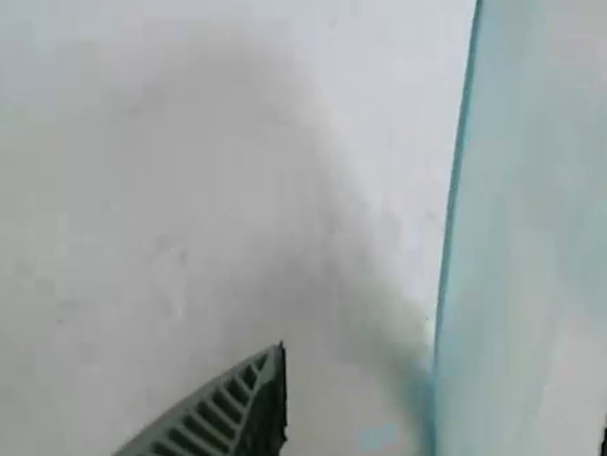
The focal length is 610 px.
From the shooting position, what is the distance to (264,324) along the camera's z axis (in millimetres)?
247

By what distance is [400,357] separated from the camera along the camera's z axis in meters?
0.253

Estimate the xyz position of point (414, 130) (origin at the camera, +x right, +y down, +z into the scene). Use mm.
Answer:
(48, -43, 269)

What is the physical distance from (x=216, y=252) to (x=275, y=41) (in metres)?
0.095

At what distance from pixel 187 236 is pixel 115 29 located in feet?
0.305

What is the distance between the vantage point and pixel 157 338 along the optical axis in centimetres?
24.1

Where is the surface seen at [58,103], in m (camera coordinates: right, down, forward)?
(-0.100, -0.051, 0.252)

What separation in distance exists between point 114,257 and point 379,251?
108 millimetres

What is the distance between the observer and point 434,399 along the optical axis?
252 millimetres

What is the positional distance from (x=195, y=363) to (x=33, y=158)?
104 millimetres

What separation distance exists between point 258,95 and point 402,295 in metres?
0.104

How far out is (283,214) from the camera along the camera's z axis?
0.841 feet

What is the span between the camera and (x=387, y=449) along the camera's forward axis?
24.6 cm

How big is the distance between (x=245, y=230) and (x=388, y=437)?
101 mm

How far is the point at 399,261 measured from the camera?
0.850 ft

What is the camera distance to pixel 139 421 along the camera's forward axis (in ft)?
0.762

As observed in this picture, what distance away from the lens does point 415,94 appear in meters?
0.271

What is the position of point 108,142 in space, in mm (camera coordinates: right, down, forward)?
(-80, -35, 252)
